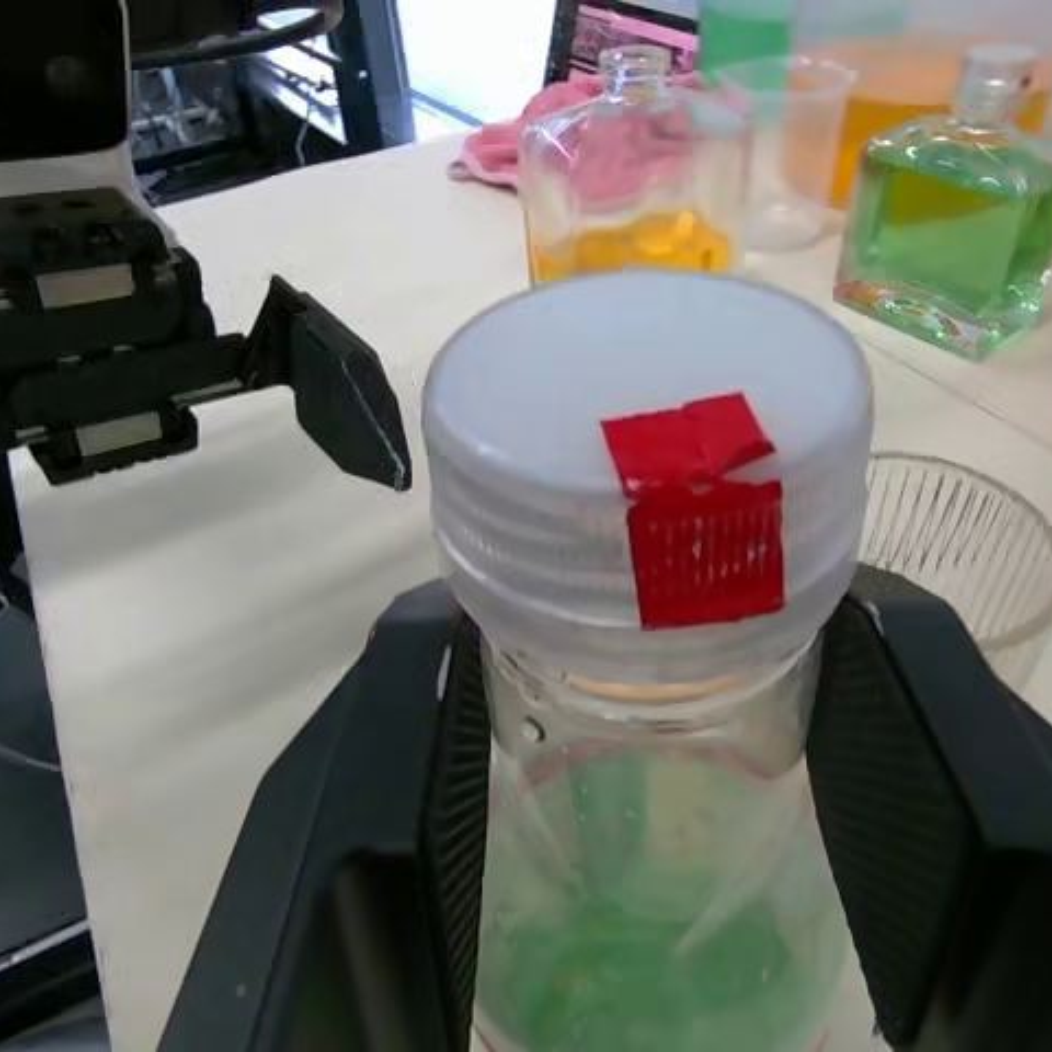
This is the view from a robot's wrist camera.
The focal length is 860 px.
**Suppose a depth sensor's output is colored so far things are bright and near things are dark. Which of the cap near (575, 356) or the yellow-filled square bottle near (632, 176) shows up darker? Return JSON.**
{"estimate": "the cap"}

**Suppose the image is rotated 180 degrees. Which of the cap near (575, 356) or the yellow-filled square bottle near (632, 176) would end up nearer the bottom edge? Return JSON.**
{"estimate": "the yellow-filled square bottle"}

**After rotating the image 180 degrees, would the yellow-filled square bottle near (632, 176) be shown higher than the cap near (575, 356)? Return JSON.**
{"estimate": "no"}

